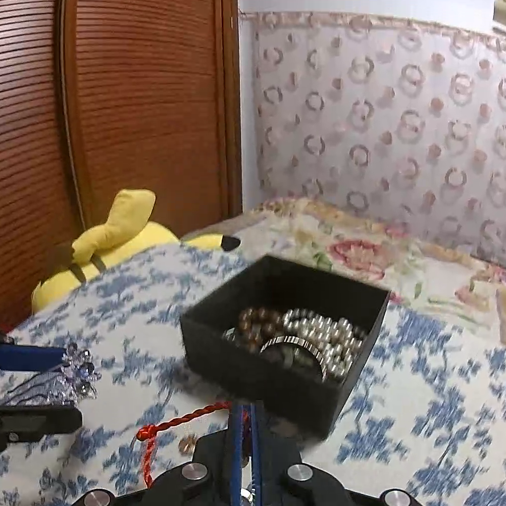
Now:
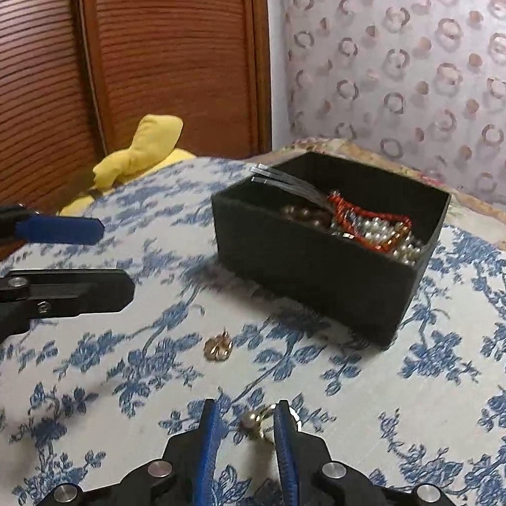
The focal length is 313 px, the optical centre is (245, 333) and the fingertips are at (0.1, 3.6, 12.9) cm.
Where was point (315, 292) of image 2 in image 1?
[266, 395]
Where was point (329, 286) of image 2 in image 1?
[275, 394]
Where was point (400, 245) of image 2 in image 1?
[342, 340]
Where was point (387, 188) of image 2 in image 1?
[332, 289]
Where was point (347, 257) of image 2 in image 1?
[285, 378]
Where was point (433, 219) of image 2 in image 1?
[374, 310]
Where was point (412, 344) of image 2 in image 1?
[348, 433]
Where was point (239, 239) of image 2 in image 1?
[202, 353]
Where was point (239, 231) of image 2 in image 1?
[201, 347]
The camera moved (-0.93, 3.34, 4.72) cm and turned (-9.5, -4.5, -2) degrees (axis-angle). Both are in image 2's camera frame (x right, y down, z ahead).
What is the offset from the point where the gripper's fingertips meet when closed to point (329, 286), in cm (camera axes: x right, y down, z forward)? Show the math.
In image 1: (275, 394)
Lens distortion: small
Without the rotation = (275, 394) rotated by (9.5, 4.5, 2) degrees = (298, 343)
Disparity in y = 343 - 286 = 57 px
Pixels from centre = 343 - 333 = 10 px
Depth = (focal length · move down - pixels from centre · move ahead) / disparity = (313 · 3.34 - 10 · 4.72) / 57 = (1045.42 - 47.2) / 57 = 998.22 / 57 = 17.5 cm
Right of the camera = (x - centre x) · depth / focal length = (329 - 245) · 17.5 / 313 = 4.7 cm
Down from the camera = (y - centre y) · depth / focal length = (286 - 333) · 17.5 / 313 = -2.6 cm
From the fingertips = (right, down, depth) - fingertips = (4.7, -2.6, 17.5) - (0.1, 3.6, 12.9) = (4.6, -6.2, 4.6) cm
Between the fingers? no
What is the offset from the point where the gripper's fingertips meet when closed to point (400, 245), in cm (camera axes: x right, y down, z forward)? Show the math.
In image 1: (342, 340)
Lens distortion: too large to triangulate
Estimated depth ≈ 20.1 cm
Right of the camera ≈ 11.2 cm
Down from the camera ≈ -6.4 cm
From the fingertips = (right, down, depth) - fingertips = (11.2, -6.4, 20.1) - (0.1, 3.6, 12.9) = (11.1, -10.0, 7.2) cm
Between the fingers? no
